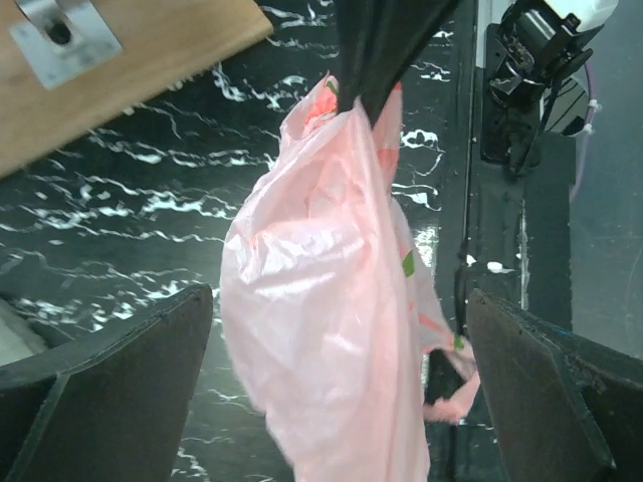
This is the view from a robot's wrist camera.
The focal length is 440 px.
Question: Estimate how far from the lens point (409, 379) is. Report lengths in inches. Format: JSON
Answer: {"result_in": 6.2}

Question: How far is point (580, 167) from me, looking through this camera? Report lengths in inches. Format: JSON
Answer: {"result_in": 20.0}

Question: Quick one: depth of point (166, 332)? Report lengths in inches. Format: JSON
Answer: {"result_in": 4.5}

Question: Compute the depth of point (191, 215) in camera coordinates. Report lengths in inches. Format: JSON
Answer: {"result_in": 19.2}

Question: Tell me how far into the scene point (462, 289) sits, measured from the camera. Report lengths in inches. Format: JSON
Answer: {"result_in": 18.5}

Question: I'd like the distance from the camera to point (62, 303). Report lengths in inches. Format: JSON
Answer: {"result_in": 18.1}

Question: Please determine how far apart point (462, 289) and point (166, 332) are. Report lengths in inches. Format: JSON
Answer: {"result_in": 16.1}

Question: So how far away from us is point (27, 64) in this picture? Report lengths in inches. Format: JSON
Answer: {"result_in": 20.8}

